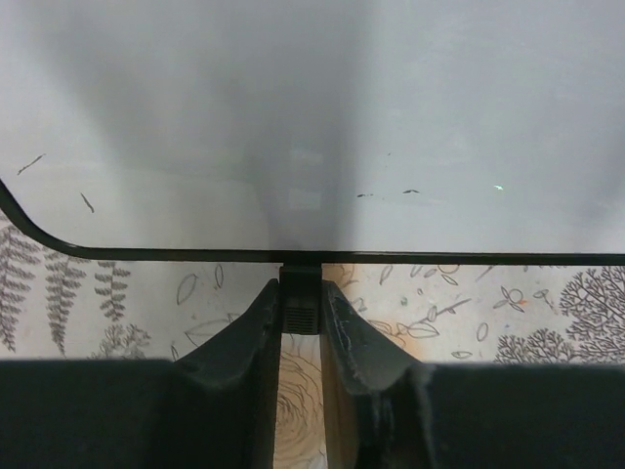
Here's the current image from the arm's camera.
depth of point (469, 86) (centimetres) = 9.7
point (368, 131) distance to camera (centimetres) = 10.6
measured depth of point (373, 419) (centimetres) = 4.8
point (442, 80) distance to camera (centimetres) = 9.6
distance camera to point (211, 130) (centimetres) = 10.5
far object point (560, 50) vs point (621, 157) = point (621, 157)
